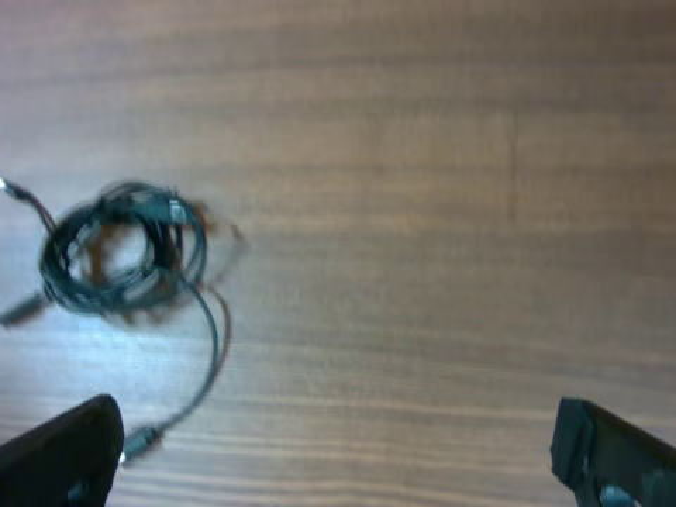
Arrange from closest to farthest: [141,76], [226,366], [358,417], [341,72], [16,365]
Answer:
[358,417], [226,366], [16,365], [341,72], [141,76]

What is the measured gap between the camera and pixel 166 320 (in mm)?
329

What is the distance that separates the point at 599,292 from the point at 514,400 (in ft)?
0.296

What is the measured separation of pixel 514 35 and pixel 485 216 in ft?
0.557

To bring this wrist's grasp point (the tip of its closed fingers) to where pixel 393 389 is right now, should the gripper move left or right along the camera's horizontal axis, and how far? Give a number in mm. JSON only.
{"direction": "right", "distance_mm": 34}

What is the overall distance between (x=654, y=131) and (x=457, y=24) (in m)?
0.179

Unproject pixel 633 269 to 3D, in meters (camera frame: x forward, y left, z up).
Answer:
(0.293, -0.193, -0.011)

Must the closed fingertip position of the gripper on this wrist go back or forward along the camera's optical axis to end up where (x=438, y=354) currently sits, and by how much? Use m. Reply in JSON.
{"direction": "forward", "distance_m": 0.198}

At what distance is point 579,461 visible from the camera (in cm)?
8.7

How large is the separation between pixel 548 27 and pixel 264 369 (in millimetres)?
355

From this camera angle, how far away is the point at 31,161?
1.315 ft

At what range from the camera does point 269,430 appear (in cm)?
29.2

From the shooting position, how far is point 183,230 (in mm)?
352

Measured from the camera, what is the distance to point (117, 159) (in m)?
0.387

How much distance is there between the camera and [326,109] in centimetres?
37.6

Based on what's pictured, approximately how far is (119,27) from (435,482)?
482 millimetres

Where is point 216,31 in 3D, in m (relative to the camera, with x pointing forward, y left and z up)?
(0.425, 0.113, 0.207)

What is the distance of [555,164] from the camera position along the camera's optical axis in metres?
0.329

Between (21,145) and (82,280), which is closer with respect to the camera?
(82,280)

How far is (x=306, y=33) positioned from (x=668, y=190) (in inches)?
12.42

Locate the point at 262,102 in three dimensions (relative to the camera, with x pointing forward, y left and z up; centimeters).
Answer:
(38.8, 6.4, 12.8)

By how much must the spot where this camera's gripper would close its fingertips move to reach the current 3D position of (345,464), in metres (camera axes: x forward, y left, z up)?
(0.184, -0.004, -0.094)

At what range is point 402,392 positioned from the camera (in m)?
0.288

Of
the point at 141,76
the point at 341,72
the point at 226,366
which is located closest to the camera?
the point at 226,366

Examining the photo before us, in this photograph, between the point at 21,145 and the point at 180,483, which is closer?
the point at 180,483

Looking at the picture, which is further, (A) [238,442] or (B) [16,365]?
(B) [16,365]

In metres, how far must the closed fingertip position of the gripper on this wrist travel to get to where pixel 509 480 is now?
0.218
